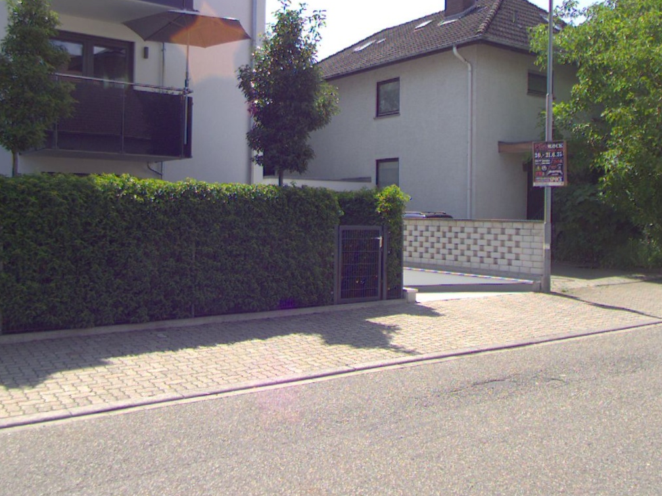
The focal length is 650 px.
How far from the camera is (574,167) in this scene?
21078 millimetres

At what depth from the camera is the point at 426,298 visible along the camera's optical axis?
11135 mm

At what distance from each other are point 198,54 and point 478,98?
32.0ft

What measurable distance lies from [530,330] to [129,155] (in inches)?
338

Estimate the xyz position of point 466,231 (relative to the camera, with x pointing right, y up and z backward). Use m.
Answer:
(3.03, 0.38, -15.12)

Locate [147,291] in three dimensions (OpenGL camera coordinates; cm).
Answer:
(-243, -55, -842)

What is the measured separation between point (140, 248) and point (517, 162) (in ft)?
52.9

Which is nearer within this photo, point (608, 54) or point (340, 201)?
point (340, 201)

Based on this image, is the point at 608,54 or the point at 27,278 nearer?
the point at 27,278

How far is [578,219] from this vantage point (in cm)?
1975

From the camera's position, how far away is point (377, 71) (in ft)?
77.0

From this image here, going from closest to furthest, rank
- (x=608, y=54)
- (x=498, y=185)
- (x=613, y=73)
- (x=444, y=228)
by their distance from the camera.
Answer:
(x=444, y=228), (x=608, y=54), (x=613, y=73), (x=498, y=185)

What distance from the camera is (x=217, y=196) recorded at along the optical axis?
355 inches

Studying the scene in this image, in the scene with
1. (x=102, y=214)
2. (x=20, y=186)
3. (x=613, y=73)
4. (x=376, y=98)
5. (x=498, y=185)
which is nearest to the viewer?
(x=20, y=186)

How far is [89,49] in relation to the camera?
12.8 metres

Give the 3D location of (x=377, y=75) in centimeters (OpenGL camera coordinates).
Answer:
(164, 599, -2332)

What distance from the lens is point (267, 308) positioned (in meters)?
9.67

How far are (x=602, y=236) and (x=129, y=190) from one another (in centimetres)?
1448

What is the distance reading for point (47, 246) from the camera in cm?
762

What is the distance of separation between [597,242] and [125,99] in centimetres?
1332

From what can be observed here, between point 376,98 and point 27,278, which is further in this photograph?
point 376,98

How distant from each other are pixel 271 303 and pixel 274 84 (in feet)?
11.2

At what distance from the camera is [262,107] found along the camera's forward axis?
1087 cm
